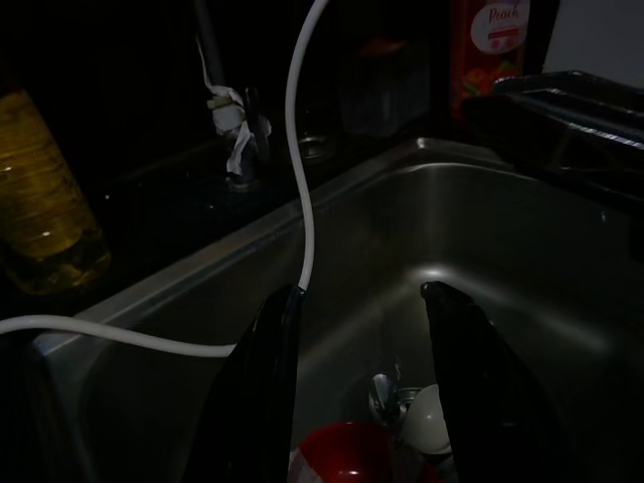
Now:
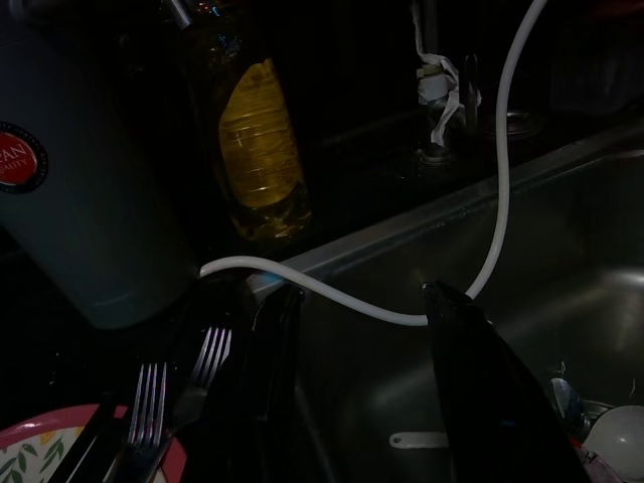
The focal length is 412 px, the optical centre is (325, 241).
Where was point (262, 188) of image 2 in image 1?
[45, 234]
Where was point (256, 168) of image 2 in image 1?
[30, 213]
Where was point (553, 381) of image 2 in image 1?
[375, 378]
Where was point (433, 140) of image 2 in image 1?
[229, 169]
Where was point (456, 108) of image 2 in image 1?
[248, 137]
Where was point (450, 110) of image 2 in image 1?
[243, 139]
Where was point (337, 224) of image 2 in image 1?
[142, 264]
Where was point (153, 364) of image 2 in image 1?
out of view
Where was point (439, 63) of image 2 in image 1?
[228, 95]
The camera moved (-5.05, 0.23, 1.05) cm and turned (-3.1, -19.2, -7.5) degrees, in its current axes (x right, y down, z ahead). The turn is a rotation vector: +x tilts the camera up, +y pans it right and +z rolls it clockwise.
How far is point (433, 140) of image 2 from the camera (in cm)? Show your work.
Match in image 1: (229, 169)
Lens distortion: small
Corrected for the turn = (229, 169) rotated by (3.1, 19.2, 7.5) degrees = (380, 144)
Parallax in x = 380 - 433 = -53 px
Pixels from centre = 380 - 325 = 55 px
Depth = (focal length * move right - pixels from centre * move ahead) / parallax = (412 * (-5.05) - 55 * 1.05) / (-53) = (-2080.6 - 57.75) / (-53) = -2138.35 / (-53) = 40.3 cm
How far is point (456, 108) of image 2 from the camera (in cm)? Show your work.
Match in image 1: (248, 137)
Lens distortion: small
Corrected for the turn = (248, 137) rotated by (3.1, 19.2, 7.5) degrees = (403, 113)
Parallax in x = 403 - 456 = -53 px
Pixels from centre = 403 - 325 = 78 px
Depth = (focal length * move right - pixels from centre * move ahead) / parallax = (412 * (-5.05) - 78 * 1.05) / (-53) = (-2080.6 - 81.9) / (-53) = -2162.5 / (-53) = 40.8 cm
